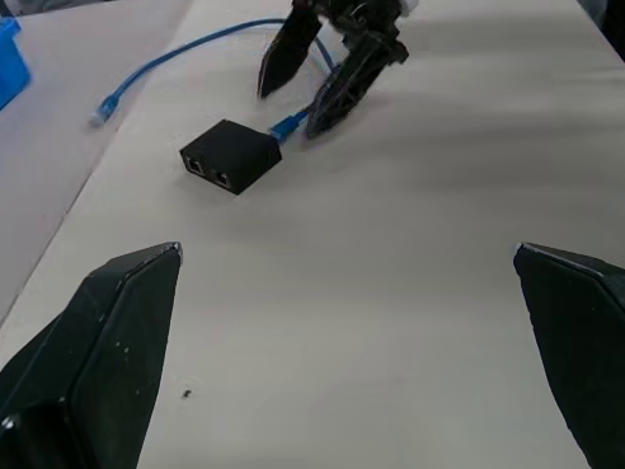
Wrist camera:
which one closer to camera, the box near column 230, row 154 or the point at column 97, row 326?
The point at column 97, row 326
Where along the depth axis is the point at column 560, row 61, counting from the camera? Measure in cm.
Approximately 37.7 centimeters
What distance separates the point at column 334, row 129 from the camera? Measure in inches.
Approximately 14.1 inches
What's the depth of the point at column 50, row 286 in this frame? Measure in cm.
Approximately 29.9 centimeters
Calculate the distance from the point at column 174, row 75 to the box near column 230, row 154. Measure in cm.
Approximately 18.8 centimeters
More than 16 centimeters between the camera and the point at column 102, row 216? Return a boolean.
True
